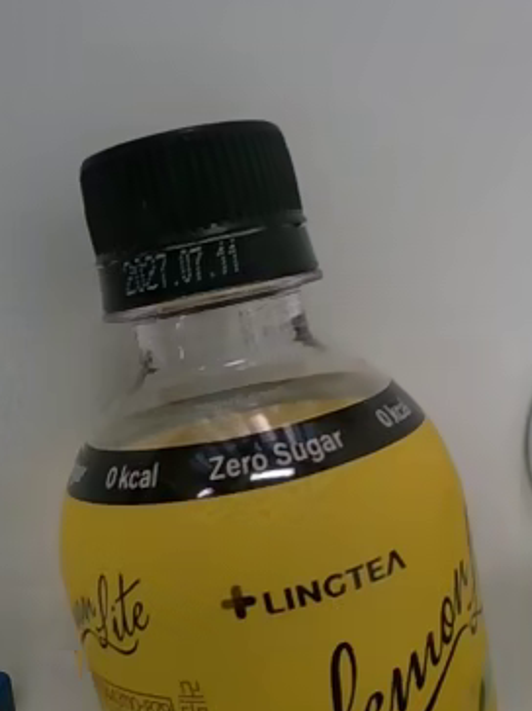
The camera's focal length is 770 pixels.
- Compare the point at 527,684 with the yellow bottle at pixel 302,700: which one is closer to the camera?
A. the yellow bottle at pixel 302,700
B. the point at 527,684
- A.
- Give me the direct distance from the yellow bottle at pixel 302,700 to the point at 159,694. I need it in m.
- 0.019 metres
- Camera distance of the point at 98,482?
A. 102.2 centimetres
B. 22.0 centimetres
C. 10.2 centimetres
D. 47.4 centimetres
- C.
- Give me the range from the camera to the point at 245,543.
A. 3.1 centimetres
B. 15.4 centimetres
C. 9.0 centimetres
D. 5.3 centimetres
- C.
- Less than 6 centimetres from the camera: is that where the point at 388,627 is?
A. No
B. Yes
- A.
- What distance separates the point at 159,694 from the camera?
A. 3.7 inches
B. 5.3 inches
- A.
